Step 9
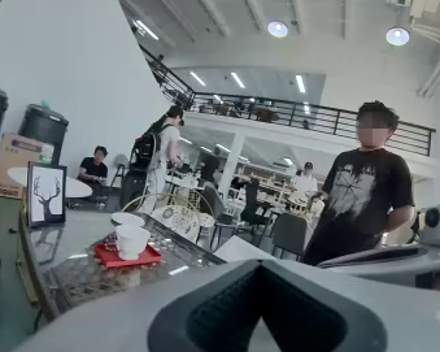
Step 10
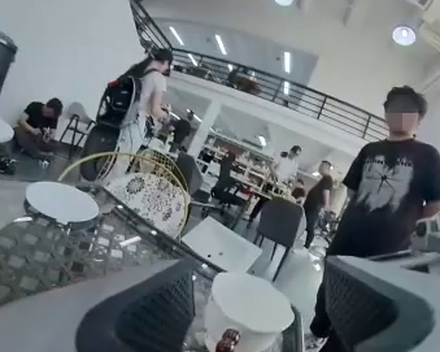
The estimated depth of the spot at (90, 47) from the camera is 8.0 ft.
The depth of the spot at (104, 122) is 4.6 ft.
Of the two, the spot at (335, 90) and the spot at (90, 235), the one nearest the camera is the spot at (90, 235).
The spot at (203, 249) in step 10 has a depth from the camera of 6.2 ft.
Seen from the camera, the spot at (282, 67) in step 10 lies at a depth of 16.5 ft.
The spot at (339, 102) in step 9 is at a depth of 14.0 ft.
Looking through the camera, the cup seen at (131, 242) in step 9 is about 1.9 ft away.
